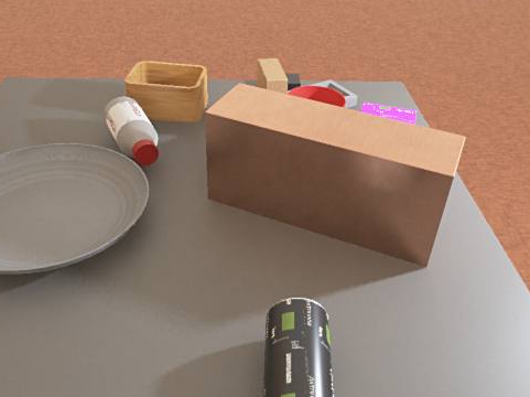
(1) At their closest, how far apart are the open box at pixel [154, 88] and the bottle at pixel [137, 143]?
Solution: About 2.0 centimeters.
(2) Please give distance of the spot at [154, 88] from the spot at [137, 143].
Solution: About 12.8 centimeters.
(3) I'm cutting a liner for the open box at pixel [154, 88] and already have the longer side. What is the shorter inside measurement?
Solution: About 7.0 centimeters.
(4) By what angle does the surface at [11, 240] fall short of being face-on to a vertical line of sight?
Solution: About 0°.
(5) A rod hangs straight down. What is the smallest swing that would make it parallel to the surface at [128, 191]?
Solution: About 61°.
